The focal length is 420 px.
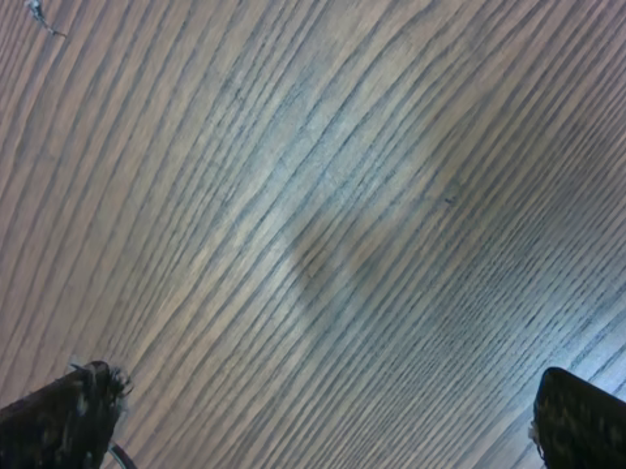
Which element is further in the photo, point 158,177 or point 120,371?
point 120,371

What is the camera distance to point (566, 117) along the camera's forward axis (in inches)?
6.62

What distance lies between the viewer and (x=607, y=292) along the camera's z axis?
6.90 inches

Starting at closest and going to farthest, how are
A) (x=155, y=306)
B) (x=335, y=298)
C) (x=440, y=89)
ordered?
(x=440, y=89)
(x=335, y=298)
(x=155, y=306)

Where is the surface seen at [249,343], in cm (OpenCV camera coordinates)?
(-3.1, 5.5, 21.4)

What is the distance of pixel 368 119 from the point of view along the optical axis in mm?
185

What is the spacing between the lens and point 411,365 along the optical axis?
19.8cm

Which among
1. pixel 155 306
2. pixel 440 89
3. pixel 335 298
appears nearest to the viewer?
pixel 440 89

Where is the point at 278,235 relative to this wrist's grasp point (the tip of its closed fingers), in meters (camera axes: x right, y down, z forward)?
(-0.020, -0.034, 0.107)

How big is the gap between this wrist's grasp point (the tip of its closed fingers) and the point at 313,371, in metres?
0.120

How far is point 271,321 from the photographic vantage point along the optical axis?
21.0 cm

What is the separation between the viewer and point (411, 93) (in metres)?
0.180

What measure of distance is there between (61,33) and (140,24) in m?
0.043

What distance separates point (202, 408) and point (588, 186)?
0.702 feet

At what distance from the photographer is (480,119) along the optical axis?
17.5 centimetres

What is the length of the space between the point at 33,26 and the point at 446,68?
0.659 ft

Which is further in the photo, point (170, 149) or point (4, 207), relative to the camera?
point (4, 207)

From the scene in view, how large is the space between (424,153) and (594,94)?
7.1 centimetres

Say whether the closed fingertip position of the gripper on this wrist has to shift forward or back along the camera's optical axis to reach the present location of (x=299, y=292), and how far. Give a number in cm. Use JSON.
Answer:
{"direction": "forward", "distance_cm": 11.0}

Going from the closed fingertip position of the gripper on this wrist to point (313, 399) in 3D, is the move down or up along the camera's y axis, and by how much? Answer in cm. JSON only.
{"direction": "down", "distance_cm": 4.8}

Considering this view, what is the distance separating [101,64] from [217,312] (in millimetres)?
134

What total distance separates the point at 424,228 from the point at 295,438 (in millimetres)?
126

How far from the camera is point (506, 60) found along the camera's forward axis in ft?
0.557

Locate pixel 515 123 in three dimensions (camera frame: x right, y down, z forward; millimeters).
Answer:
(85, -47, 173)

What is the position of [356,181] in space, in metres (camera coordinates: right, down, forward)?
(0.020, -0.024, 0.191)

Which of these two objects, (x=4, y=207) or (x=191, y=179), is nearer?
(x=191, y=179)

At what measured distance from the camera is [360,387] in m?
0.206
